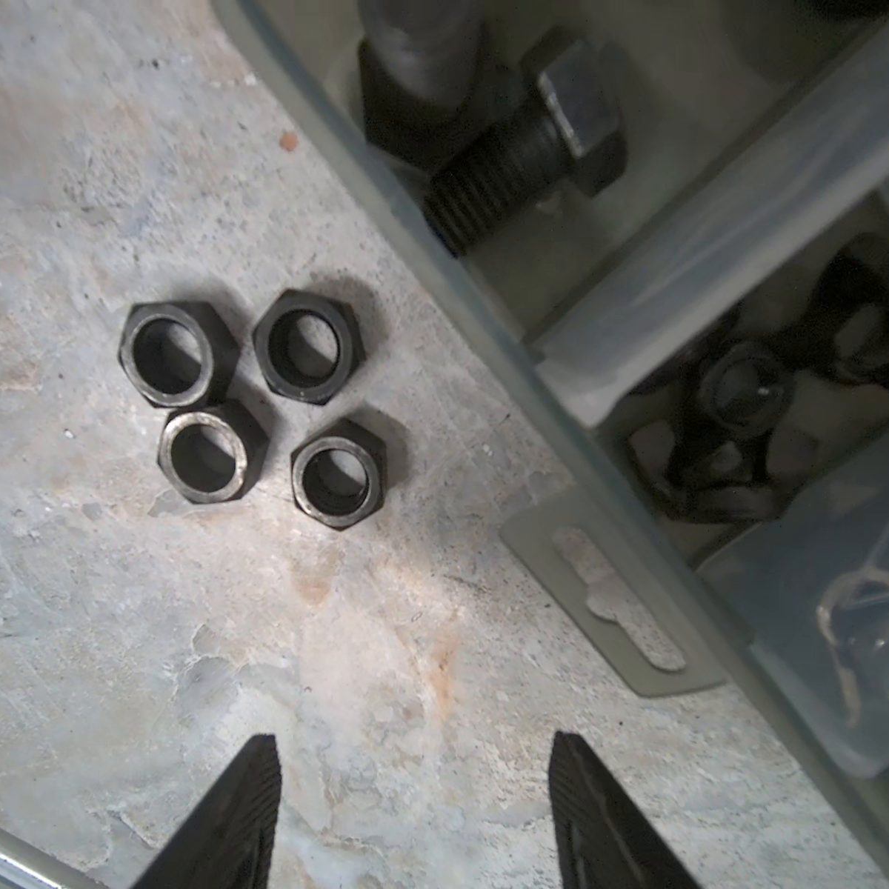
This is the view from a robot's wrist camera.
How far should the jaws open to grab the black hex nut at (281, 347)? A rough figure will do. 22 mm
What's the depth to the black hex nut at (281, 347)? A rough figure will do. 110 mm
